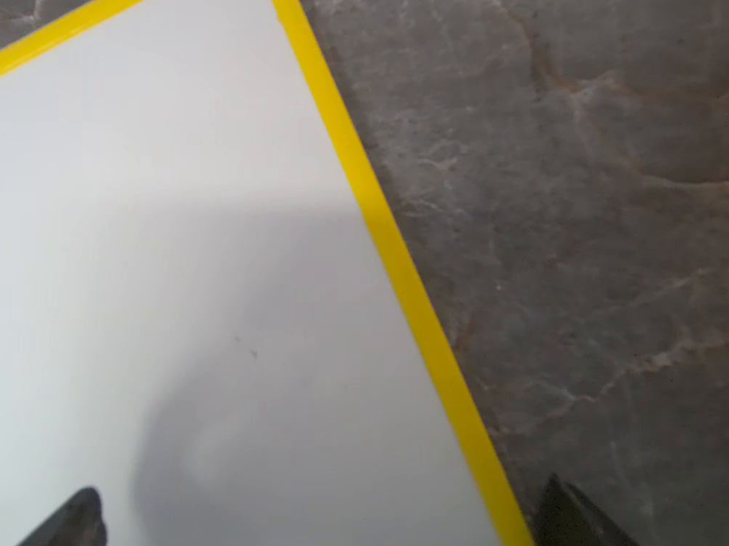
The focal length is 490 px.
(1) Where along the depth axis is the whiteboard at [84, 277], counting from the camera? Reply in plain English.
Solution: The estimated depth of the whiteboard at [84, 277] from the camera is 0.119 metres.
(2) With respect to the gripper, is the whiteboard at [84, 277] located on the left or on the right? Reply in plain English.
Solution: The lateral correction needed for the whiteboard at [84, 277] is to the left.
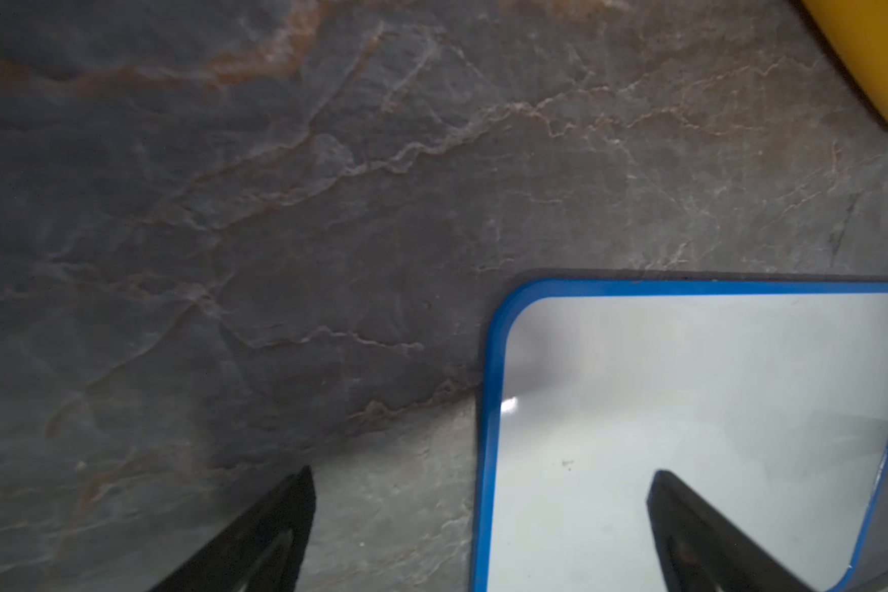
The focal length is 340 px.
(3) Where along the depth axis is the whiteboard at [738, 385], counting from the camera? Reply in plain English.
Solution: The estimated depth of the whiteboard at [738, 385] from the camera is 0.161 metres.
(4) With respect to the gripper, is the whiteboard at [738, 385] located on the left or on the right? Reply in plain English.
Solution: The lateral correction needed for the whiteboard at [738, 385] is to the right.
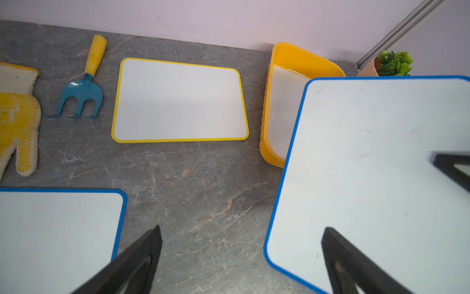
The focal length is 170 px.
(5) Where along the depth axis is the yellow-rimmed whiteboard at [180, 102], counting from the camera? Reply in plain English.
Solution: The estimated depth of the yellow-rimmed whiteboard at [180, 102] from the camera is 0.402 metres.
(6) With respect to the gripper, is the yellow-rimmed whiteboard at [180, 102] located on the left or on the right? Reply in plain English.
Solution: The lateral correction needed for the yellow-rimmed whiteboard at [180, 102] is to the left.
